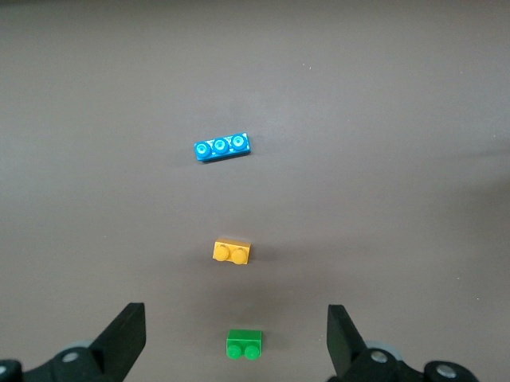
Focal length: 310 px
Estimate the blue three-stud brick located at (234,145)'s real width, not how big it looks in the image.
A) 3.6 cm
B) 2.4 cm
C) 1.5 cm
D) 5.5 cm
A) 3.6 cm
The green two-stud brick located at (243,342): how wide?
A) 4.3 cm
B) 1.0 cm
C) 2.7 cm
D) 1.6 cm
A) 4.3 cm
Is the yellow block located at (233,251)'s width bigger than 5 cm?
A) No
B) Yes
A) No
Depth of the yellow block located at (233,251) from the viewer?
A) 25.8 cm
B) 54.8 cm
B) 54.8 cm
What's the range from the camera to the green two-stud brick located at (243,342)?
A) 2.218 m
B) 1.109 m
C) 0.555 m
C) 0.555 m
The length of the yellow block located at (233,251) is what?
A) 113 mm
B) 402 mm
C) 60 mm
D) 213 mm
C) 60 mm
